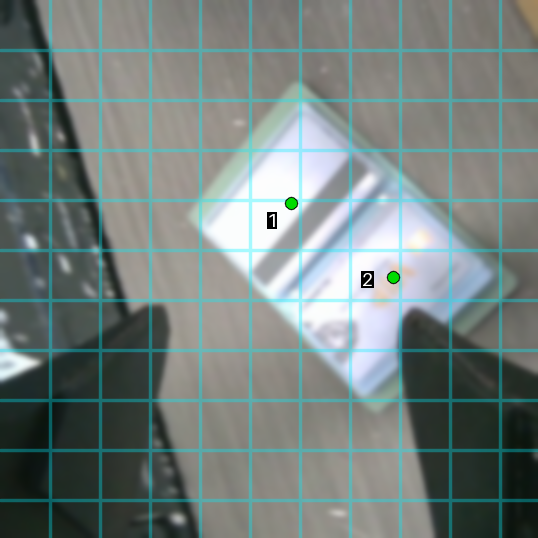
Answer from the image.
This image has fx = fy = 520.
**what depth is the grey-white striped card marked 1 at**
28.3 cm

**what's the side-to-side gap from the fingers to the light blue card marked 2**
5.6 cm to the right

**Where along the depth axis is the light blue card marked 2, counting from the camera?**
26.6 cm

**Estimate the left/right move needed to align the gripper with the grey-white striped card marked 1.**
0.4 cm to the right

